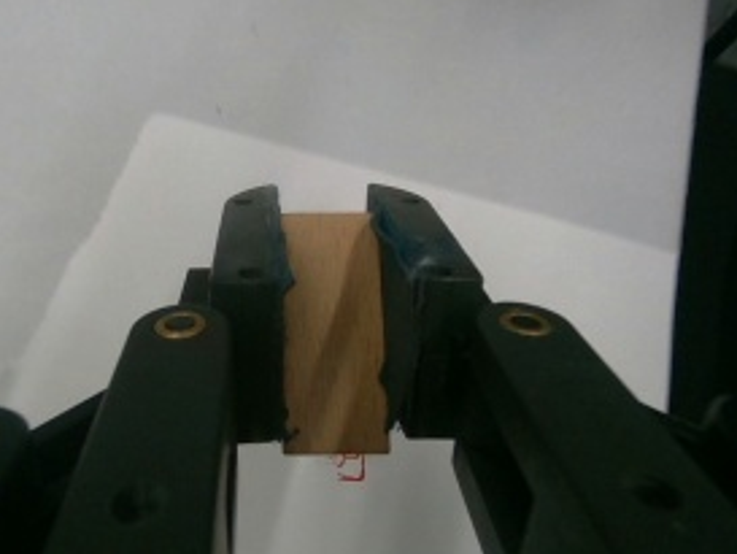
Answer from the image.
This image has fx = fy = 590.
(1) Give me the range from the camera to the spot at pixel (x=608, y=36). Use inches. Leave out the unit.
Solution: 7.0
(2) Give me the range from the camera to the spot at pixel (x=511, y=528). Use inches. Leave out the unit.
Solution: 2.9
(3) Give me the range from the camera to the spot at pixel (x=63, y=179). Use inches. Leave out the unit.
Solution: 5.7
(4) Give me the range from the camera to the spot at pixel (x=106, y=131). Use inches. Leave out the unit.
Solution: 5.9
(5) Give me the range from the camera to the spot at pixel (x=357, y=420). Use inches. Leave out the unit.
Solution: 3.7
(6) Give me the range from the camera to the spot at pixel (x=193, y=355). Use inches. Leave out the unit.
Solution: 2.7
